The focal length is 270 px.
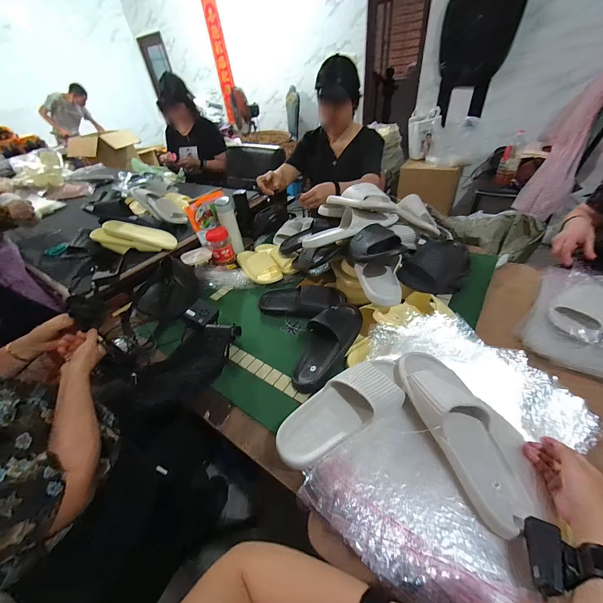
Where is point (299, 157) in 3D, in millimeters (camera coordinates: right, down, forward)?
(-10, -699, 1289)

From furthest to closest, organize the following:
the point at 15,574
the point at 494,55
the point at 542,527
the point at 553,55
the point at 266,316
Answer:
the point at 494,55 > the point at 553,55 > the point at 266,316 > the point at 15,574 > the point at 542,527

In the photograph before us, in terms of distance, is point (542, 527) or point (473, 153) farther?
point (473, 153)

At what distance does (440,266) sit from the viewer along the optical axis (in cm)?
66.2

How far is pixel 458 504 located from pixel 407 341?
0.912ft

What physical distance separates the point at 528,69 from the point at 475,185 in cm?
65.6

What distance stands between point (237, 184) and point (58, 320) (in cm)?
138.9

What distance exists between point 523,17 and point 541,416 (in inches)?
82.79

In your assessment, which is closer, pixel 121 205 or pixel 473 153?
pixel 121 205

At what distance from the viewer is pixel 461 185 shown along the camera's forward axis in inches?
80.84

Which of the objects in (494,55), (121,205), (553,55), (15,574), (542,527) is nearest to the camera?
(542,527)

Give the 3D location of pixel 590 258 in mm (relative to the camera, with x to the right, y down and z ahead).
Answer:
(808, -119, 745)

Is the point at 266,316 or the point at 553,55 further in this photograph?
the point at 553,55

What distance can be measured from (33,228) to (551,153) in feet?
8.389

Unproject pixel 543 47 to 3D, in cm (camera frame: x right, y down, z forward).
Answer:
(128.8, -135.1, 141.8)

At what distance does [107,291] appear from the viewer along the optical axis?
86.5 centimetres

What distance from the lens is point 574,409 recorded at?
0.466 m

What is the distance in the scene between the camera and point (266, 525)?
3.202ft

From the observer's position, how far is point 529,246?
95.6cm

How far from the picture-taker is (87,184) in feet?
5.403

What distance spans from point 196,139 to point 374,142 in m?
1.184

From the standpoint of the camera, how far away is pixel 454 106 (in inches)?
70.26

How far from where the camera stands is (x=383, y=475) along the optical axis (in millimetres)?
427
